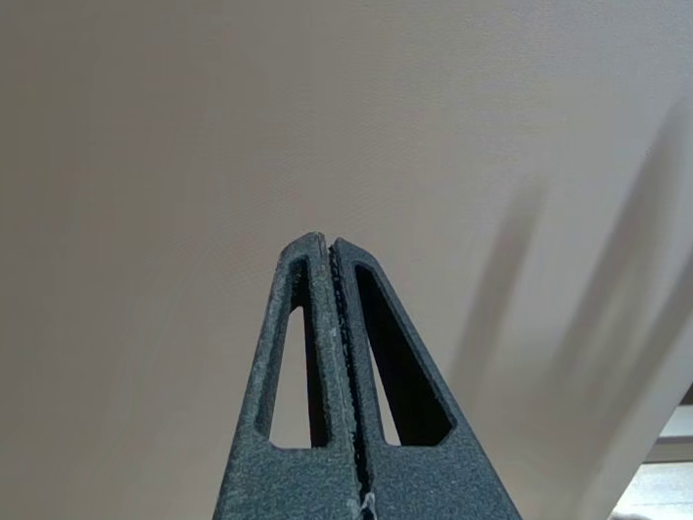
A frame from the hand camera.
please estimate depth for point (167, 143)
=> It's 416 mm away.
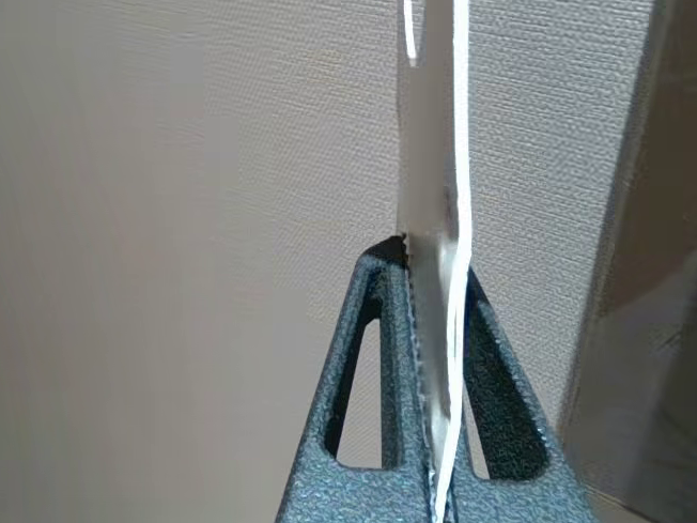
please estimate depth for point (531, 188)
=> It's 174 mm away.
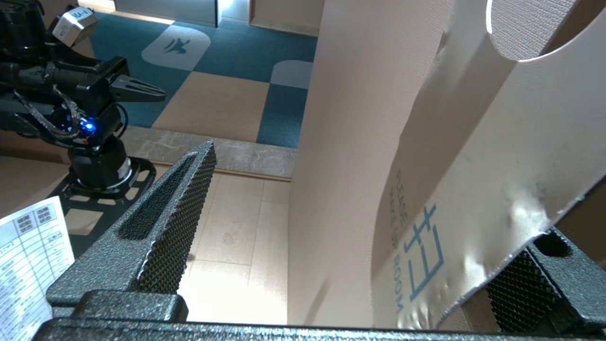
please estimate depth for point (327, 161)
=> It's 576 mm away.
